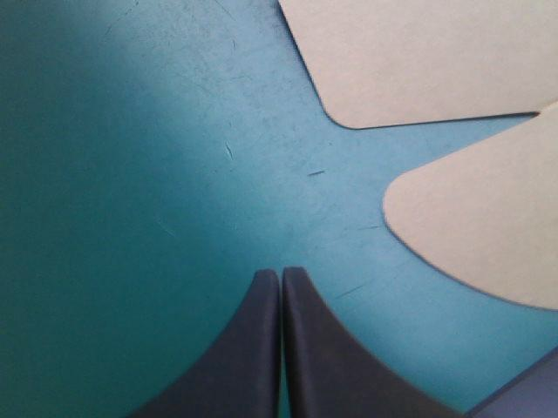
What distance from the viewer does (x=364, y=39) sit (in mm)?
243

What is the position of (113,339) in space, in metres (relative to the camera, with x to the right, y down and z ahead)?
(-0.080, 0.075, 0.215)

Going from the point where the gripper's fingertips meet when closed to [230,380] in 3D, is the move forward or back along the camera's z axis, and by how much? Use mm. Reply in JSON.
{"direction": "back", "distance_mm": 52}

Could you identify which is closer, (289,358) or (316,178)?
(289,358)

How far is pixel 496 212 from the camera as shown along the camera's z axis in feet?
0.672

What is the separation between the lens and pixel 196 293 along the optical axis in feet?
0.707

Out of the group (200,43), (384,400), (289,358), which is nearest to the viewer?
(384,400)

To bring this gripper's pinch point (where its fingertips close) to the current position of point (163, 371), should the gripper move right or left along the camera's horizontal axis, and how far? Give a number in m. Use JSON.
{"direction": "left", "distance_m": 0.055}

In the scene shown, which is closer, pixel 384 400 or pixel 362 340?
pixel 384 400

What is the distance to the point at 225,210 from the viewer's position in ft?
0.741

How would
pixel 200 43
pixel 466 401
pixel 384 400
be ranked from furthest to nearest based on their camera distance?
pixel 200 43, pixel 466 401, pixel 384 400

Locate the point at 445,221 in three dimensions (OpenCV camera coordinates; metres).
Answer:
(0.081, 0.016, 0.207)

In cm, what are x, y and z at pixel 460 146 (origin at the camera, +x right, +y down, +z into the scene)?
(9.2, -2.0, 21.7)

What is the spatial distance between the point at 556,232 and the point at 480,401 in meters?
0.082

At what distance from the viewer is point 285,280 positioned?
0.107m

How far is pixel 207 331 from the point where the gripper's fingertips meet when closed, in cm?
10.3

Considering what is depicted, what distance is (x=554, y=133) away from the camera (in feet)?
0.694

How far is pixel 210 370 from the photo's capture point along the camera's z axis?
0.071 m

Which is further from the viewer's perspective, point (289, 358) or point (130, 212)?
point (130, 212)

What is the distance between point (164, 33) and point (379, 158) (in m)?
0.152

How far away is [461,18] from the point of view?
237 mm

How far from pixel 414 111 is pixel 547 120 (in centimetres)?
6.2

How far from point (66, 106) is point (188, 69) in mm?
77

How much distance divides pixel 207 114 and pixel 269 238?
8.0 cm

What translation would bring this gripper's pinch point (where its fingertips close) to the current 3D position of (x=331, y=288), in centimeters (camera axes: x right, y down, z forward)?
(2.5, 1.7, 8.6)

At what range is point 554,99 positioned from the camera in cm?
21.6
